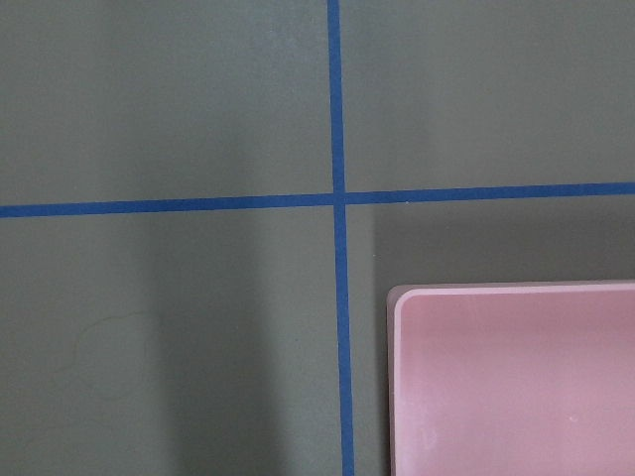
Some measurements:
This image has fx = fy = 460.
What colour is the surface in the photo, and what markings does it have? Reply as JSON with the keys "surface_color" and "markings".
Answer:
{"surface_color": "grey", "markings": "two crossing blue lines"}
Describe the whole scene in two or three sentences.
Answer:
The view looks down on a plain grey surface divided by two blue lines that cross each other. A pink container with a rounded corner is partly visible in the lower right. The rest of the surface is empty apart from soft shadows.
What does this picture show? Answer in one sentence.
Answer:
A pink, shallow-looking bin or tray sits at the lower right of a grey surface marked with crossing blue lines.
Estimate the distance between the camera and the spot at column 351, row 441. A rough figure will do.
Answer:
39 cm
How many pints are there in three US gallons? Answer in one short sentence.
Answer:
There are 24 US pints in three US gallons.
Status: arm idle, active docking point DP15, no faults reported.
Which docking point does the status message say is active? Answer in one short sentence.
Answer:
The active docking point is DP15.
